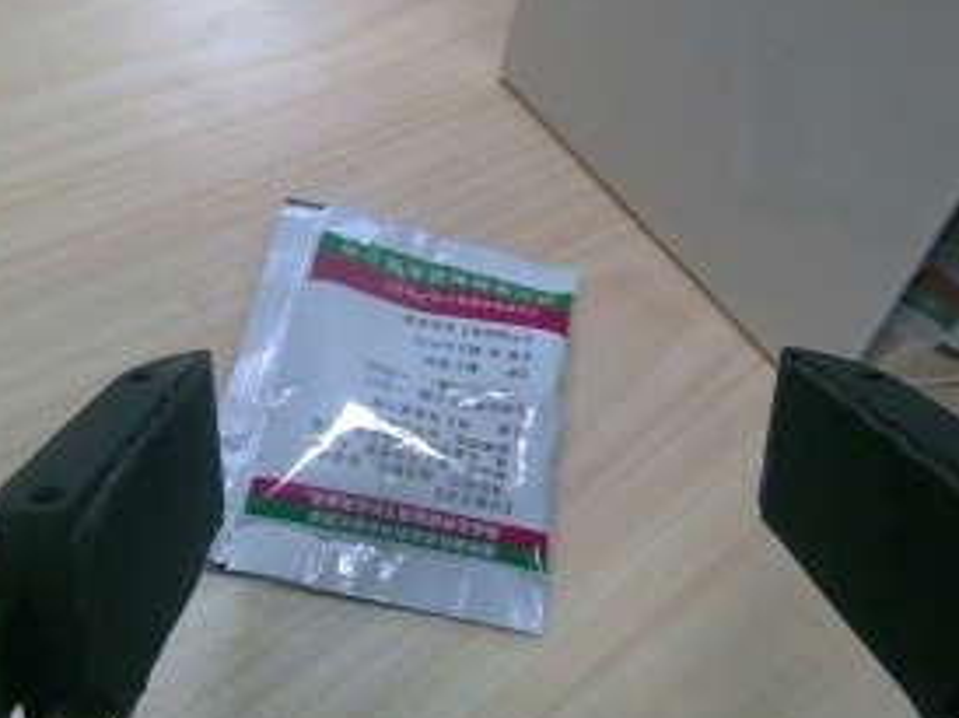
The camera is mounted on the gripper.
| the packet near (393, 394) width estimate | 0.07 metres |
